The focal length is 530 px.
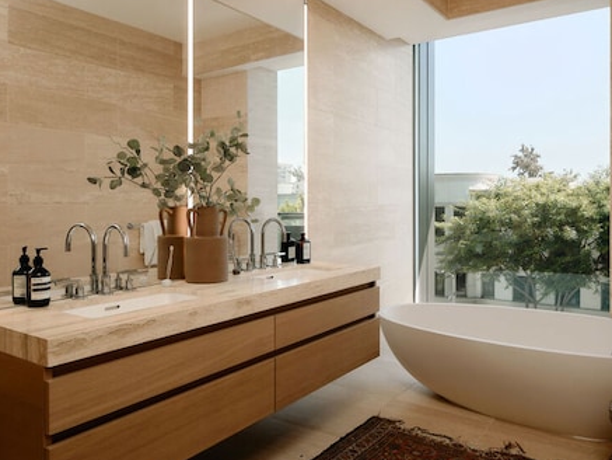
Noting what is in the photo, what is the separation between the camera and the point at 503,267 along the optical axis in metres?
4.10

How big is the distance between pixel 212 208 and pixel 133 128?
0.47 meters

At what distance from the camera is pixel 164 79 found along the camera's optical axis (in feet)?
8.20

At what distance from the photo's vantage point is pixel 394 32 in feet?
13.1

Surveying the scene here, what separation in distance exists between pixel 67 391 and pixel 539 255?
11.4 ft

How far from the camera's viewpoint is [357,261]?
12.5 feet

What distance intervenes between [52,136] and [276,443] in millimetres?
1710

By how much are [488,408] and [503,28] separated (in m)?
2.90

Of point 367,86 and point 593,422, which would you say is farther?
point 367,86

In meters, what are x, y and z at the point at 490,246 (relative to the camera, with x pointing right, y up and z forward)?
(1.51, -0.13, 4.19)

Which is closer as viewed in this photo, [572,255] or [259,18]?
[259,18]

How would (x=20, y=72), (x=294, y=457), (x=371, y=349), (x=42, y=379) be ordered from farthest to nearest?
1. (x=371, y=349)
2. (x=294, y=457)
3. (x=20, y=72)
4. (x=42, y=379)

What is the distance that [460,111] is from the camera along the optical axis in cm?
436

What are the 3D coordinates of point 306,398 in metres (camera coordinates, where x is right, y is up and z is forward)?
(0.00, -1.03, 3.18)

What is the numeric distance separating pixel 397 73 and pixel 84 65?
2745 mm

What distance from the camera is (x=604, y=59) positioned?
3623 millimetres

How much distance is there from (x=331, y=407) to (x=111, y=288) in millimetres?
1503

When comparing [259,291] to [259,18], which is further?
[259,18]

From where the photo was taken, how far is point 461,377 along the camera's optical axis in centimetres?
281

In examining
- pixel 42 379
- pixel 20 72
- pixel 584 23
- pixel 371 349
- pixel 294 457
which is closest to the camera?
pixel 42 379

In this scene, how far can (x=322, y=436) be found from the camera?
2.67 m

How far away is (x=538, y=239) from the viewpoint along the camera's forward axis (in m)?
3.93

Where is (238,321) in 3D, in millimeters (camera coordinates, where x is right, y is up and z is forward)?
(-259, -359, 2068)
